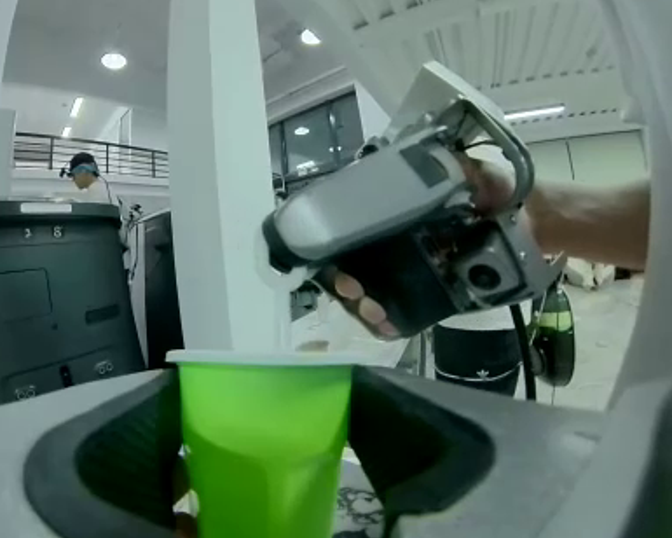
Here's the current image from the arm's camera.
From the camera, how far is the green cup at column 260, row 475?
0.068 m

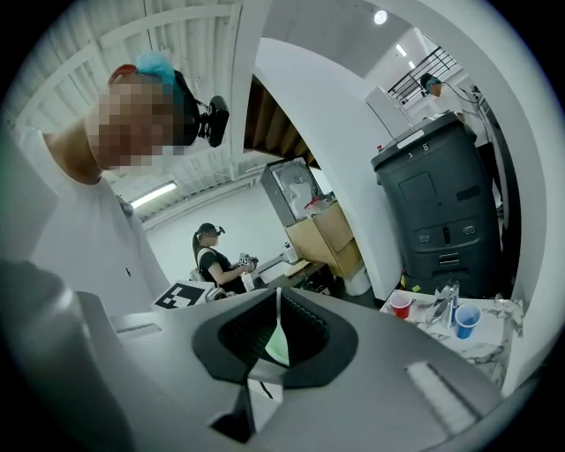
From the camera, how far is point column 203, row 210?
3.166 m

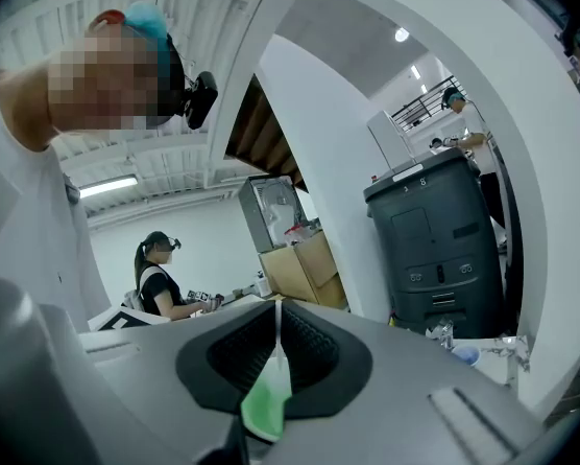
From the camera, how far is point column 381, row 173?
1.351 m

